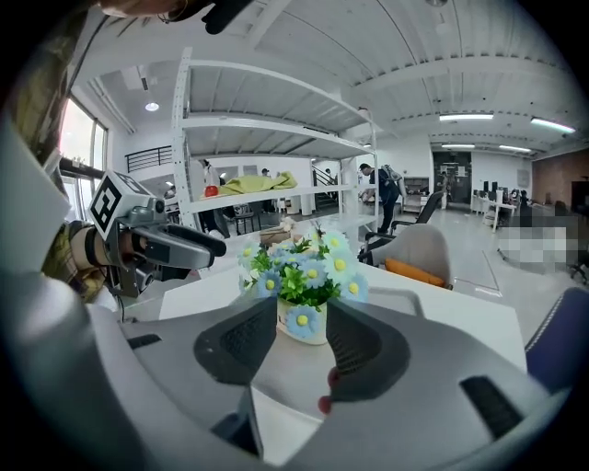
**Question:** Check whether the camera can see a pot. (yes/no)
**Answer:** yes

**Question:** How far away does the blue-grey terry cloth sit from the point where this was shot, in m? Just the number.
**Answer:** no blue-grey terry cloth in this image

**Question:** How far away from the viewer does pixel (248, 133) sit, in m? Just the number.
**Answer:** 0.804

